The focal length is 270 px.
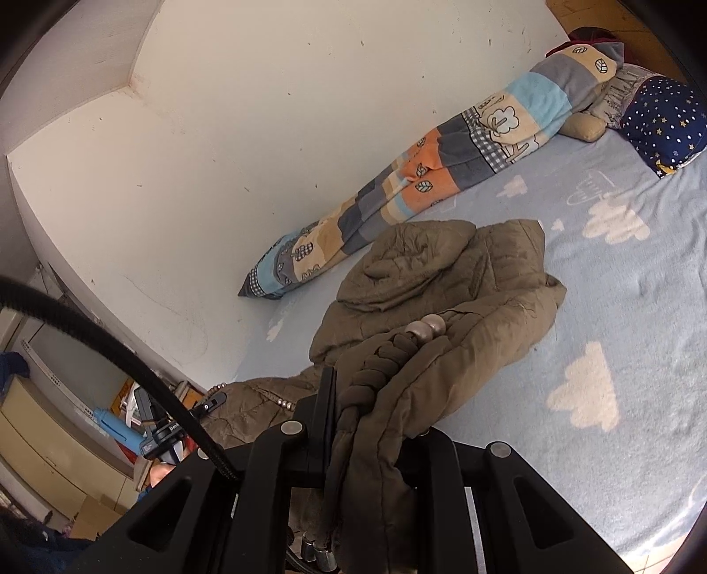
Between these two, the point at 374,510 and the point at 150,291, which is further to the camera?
the point at 150,291

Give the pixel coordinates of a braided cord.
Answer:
(389, 353)

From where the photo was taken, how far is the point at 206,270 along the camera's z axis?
3.872 feet

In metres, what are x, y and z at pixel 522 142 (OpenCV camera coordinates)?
(0.457, -0.425, 0.517)

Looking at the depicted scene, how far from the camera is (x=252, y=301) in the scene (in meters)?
1.30

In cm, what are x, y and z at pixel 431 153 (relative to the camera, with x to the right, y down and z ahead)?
(24.7, -45.0, 70.1)

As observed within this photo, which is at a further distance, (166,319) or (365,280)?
(166,319)

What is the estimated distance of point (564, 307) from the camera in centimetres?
27.4

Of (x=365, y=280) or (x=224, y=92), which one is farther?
(x=224, y=92)

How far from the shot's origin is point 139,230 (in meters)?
0.97

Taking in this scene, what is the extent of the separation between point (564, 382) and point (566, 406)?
0.096 feet

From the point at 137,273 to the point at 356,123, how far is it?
1192mm

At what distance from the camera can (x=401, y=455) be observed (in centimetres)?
7.5

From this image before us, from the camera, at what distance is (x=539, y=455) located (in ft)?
0.62

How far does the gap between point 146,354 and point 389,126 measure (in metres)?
1.48

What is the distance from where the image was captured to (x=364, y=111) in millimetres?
999

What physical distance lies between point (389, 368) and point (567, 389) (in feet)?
0.85

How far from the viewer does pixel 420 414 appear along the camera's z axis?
0.08 meters
